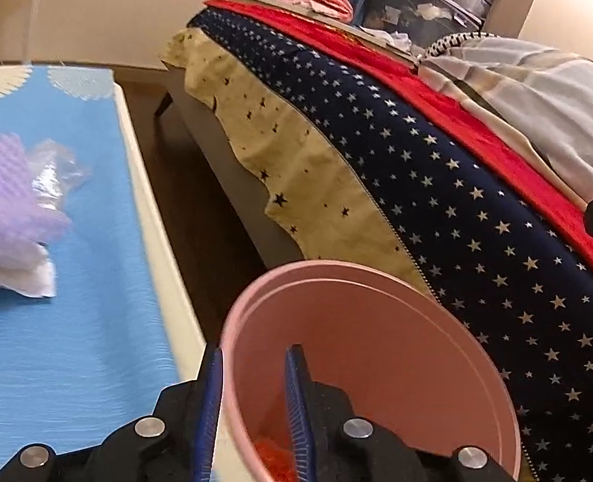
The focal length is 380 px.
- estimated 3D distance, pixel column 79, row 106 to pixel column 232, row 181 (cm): 35.6
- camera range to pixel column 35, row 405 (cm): 13.3
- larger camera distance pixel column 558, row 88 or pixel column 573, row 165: pixel column 558, row 88
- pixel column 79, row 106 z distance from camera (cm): 36.5
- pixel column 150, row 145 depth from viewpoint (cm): 110.7
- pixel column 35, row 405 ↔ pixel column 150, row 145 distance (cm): 109.7
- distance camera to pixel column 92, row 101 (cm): 38.3
